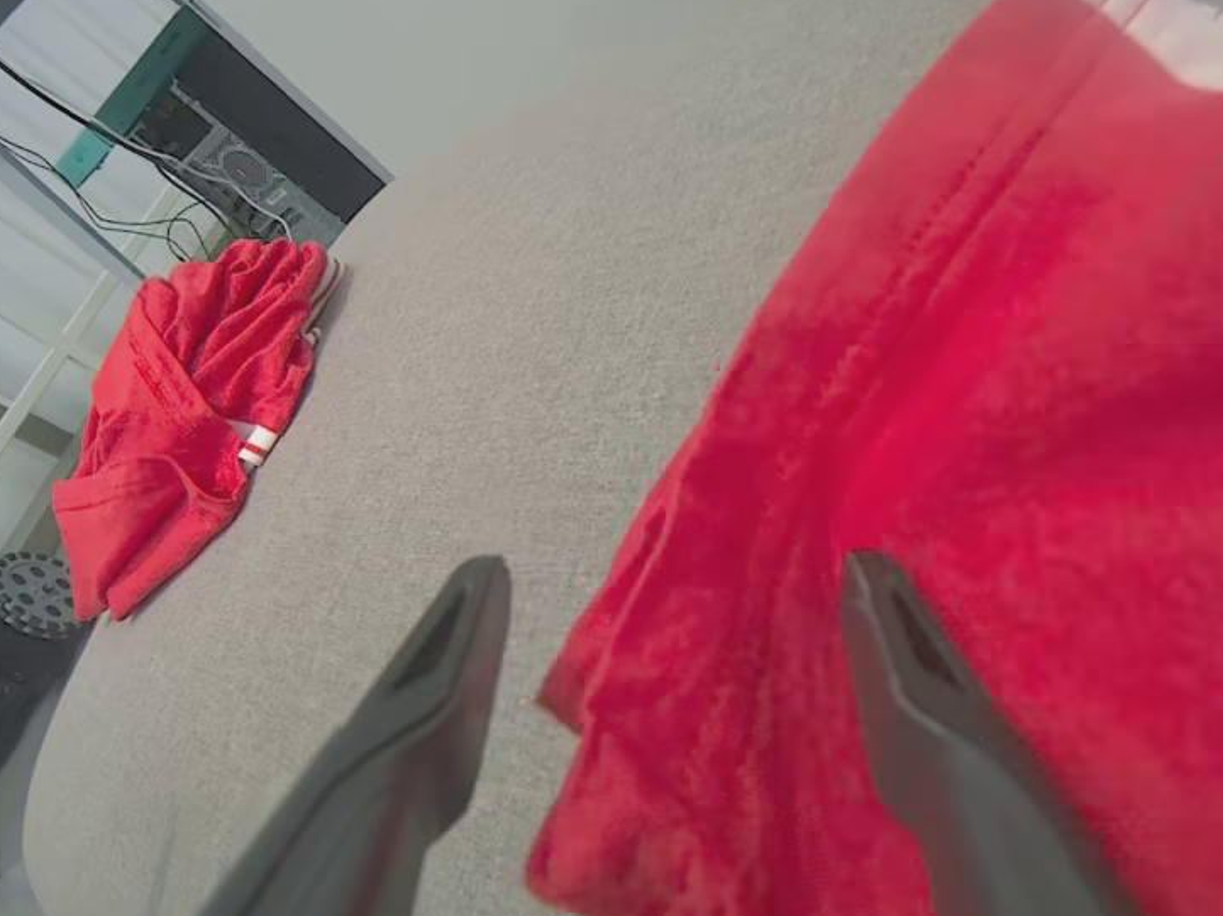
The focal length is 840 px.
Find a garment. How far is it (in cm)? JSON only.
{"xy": [210, 356], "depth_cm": 39.4}
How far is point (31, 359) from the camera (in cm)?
202.6
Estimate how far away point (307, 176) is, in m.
1.341
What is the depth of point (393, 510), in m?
0.269
